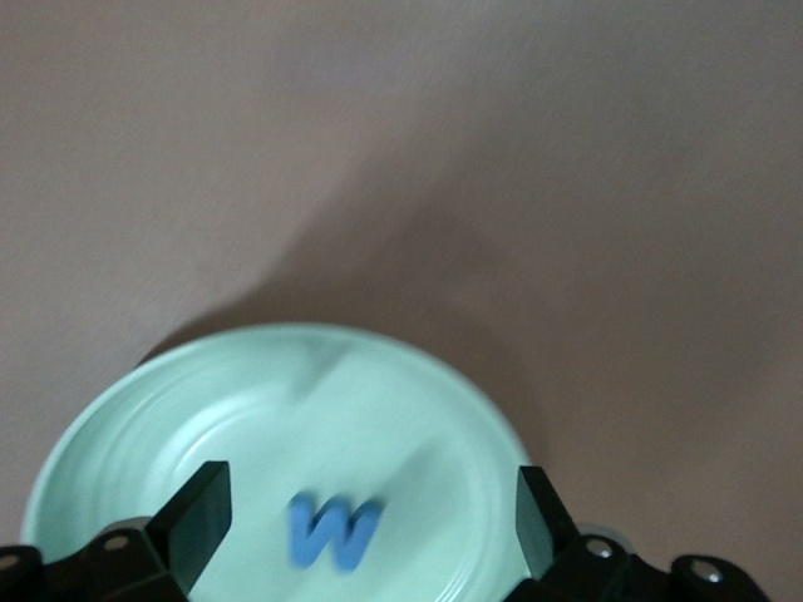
Measured against the claw, the round pale mint green plate near <328, 413> lies left.
Measured from the fingertips, the blue foam letter near <349, 533> is 62 mm away.
Judging by the wrist camera, the tool tip reaches alignment with the round pale mint green plate near <328, 413> by moving up.
The z-distance from the camera to the round pale mint green plate near <328, 413> is 203 mm.
